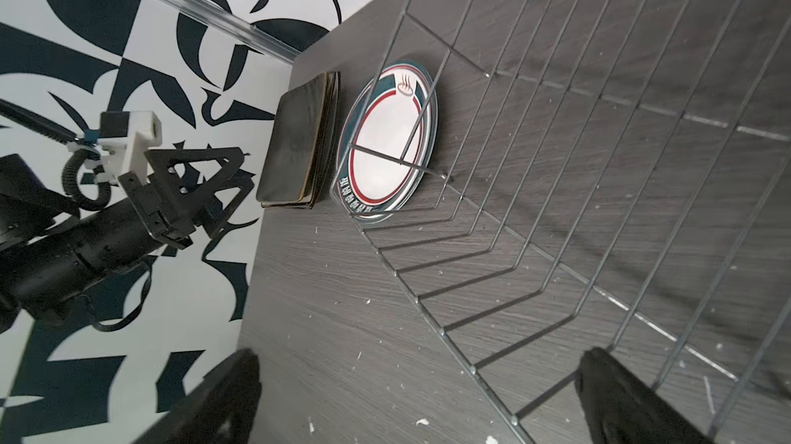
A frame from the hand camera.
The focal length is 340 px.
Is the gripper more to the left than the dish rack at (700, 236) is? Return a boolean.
true

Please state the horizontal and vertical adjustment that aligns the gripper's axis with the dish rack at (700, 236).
The gripper should go 169 mm to the right and 34 mm down.

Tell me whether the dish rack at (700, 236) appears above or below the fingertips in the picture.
The dish rack at (700, 236) appears above the fingertips in the picture.

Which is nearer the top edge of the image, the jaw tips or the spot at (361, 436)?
The jaw tips are nearer the top of the image than the spot at (361, 436).

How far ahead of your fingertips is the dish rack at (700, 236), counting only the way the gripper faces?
About 99 mm along the axis.

